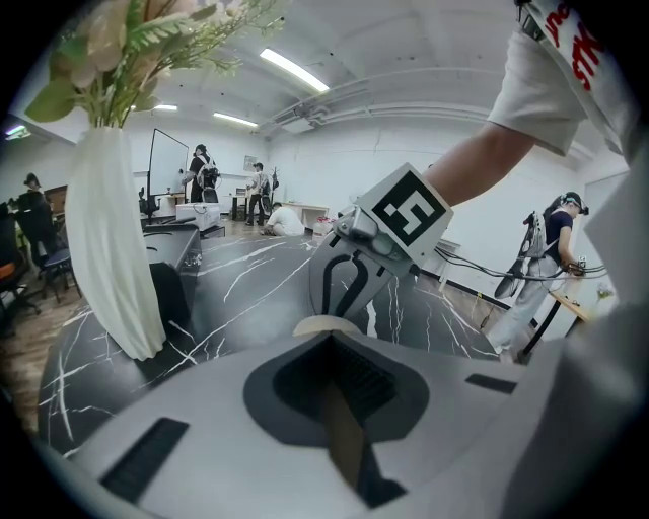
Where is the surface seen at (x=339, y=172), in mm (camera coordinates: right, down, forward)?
(283, -1925, 3196)

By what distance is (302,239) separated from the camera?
62.8 cm

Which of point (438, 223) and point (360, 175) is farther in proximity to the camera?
point (360, 175)

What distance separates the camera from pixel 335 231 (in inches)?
6.85

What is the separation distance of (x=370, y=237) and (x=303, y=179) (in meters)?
4.32

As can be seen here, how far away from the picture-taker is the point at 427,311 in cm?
27.5

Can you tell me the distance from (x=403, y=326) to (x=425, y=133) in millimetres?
3330

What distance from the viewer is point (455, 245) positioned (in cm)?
186.1

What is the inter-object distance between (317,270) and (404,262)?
0.10 meters

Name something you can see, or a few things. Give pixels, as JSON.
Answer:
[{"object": "white vase", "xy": [112, 253]}]

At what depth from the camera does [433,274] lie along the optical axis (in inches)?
91.74

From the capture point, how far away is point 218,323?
0.17 metres

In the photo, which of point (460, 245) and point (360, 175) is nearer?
point (460, 245)

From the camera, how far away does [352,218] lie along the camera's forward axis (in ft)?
0.51

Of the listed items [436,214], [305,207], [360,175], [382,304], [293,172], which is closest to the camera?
[436,214]

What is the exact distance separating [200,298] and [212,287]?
3.6 centimetres

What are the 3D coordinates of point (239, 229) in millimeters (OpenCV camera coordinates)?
(-2047, -661, 3291)

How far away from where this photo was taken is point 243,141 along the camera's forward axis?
3.87m
